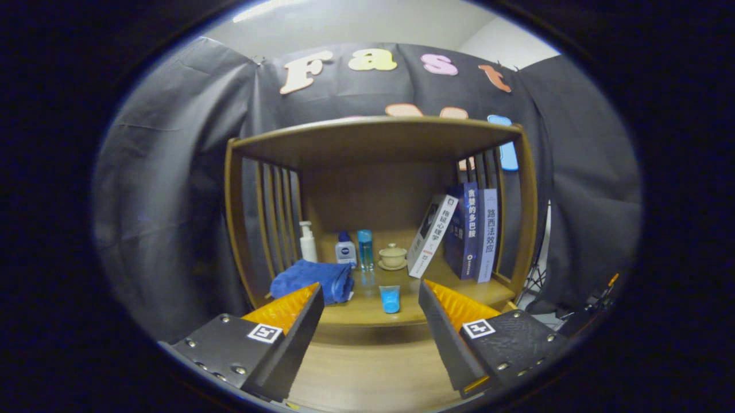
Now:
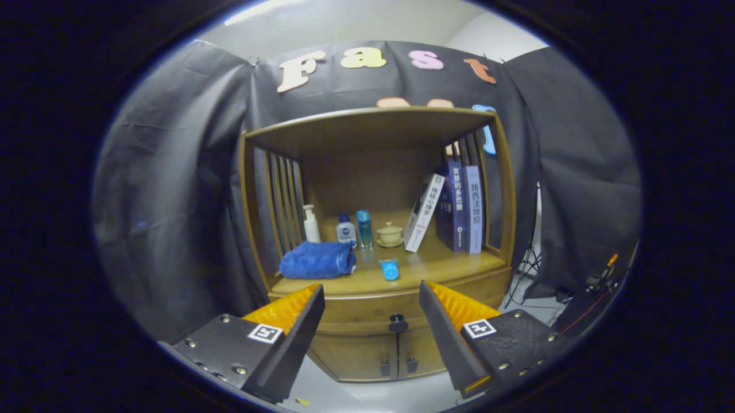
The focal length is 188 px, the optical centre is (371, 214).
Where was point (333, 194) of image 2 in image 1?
[333, 209]
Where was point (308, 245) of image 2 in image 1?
[303, 265]
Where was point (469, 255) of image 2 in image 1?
[477, 284]
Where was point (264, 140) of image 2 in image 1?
[256, 149]
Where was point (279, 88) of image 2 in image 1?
[282, 90]
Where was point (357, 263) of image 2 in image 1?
[355, 287]
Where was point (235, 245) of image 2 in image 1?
[230, 255]
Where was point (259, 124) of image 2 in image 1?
[260, 127]
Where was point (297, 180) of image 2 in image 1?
[294, 193]
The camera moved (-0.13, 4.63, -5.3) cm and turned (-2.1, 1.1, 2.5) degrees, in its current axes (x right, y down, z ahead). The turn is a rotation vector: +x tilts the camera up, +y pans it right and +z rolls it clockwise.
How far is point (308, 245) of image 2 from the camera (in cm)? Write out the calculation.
In image 1: (303, 265)
Lens distortion: too large to triangulate
Depth: about 47.9 cm
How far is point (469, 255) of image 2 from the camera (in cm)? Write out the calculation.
In image 1: (477, 284)
Lens distortion: too large to triangulate
Depth: about 42.8 cm
